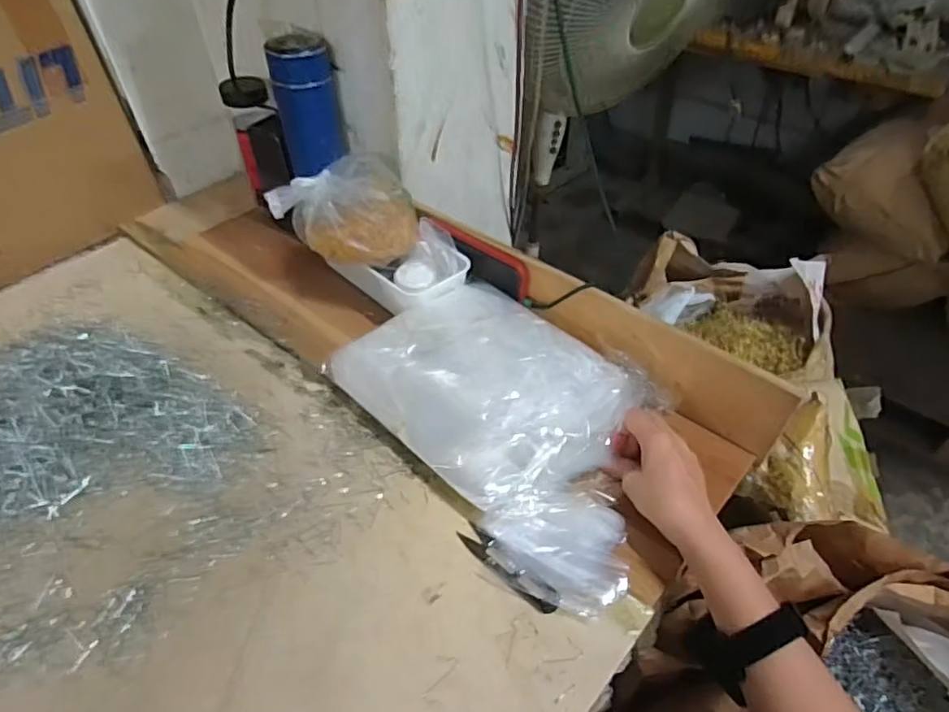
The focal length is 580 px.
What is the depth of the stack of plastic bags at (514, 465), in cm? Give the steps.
Edges: (376, 328), (618, 601)
Real size ≈ 33.6 cm
Apparent size = sqrt((618 - 376)^2 + (601 - 328)^2) = 365 px
Distance = focal length * real size / apparent size = 580 * 33.6 / 365 = 53.4 cm
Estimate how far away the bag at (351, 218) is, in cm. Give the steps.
Edges: (268, 211), (415, 211)
Real size ≈ 15.7 cm
Apparent size = 415 - 268 = 147 px
Distance = focal length * real size / apparent size = 580 * 15.7 / 147 = 61.9 cm
